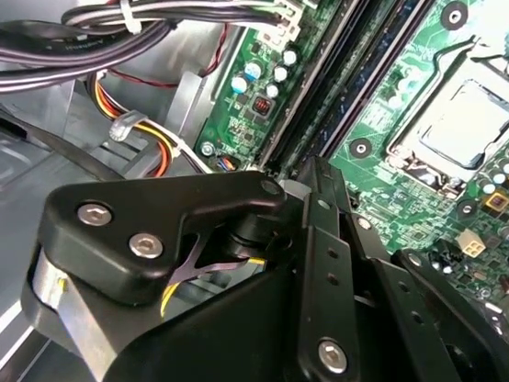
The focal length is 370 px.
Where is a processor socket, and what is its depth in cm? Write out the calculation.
Location: (470, 108)
Opposite edges: (425, 184), (501, 57)
Size in the image = √((501 - 425)² + (184 - 57)²) = 148 px
Real size ≈ 7.2 cm
Distance from the camera = focal length × real size / size in the image = 370 × 7.2 / 148 = 18.0 cm
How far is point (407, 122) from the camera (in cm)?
18.6
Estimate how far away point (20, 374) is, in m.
0.15
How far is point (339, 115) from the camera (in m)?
0.18
